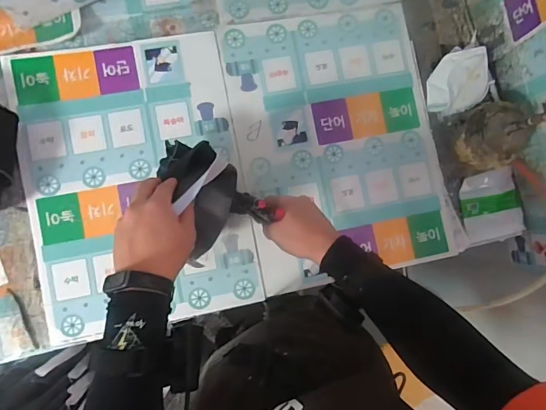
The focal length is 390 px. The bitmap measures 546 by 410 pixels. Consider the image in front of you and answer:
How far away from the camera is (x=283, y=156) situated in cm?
76.3

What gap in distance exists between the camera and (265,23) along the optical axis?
0.784 metres

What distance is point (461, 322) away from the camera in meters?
0.447

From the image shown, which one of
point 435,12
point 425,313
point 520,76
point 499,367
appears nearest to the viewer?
point 499,367

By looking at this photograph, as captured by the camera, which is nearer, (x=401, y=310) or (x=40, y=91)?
(x=401, y=310)

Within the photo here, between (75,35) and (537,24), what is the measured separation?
84.9 centimetres

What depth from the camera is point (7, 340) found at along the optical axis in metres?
0.731

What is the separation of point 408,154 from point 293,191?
24.9 centimetres

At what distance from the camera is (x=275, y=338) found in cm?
52.5

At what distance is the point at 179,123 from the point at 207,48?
6.26 inches

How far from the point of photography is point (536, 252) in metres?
0.768

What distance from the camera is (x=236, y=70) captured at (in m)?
0.770

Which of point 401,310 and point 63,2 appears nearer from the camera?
point 401,310

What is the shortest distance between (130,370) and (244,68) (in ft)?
1.922

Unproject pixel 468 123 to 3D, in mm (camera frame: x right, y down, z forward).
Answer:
(365, -152, 695)

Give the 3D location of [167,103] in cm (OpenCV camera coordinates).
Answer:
(-20.2, -19.5, 76.1)

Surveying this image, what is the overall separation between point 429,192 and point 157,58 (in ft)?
1.969

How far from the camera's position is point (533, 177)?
0.736 meters

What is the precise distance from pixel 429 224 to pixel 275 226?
0.398m

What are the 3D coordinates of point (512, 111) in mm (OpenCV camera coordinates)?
(426, -166, 659)

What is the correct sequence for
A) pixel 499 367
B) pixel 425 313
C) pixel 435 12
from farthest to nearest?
pixel 435 12 → pixel 425 313 → pixel 499 367

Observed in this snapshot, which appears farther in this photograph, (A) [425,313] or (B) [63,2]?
(B) [63,2]

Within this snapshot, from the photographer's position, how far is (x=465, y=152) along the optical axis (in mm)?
717
